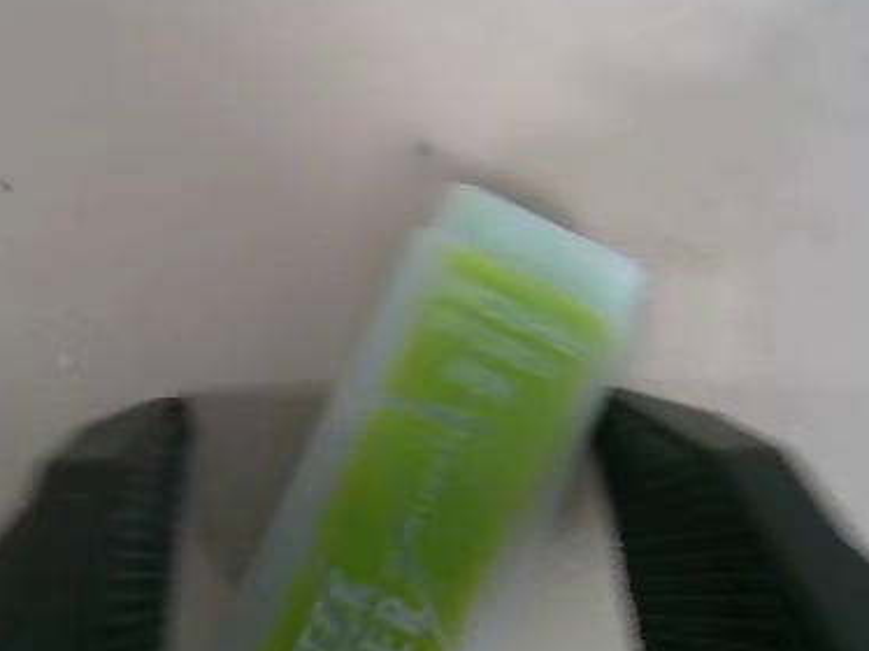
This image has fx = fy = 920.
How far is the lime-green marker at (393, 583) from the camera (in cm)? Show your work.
Actual size ~ 2.2 cm
Endpoints: (269, 528), (471, 618)
Size in pixels = sqrt((471 - 269)**2 + (618 - 528)**2) = 221 px
Distance from the camera = focal length * actual size / size in pixels = 920 * 2.2 / 221 = 9.2 cm
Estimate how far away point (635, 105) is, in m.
0.11
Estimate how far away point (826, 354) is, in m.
0.10
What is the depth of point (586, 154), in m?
0.11
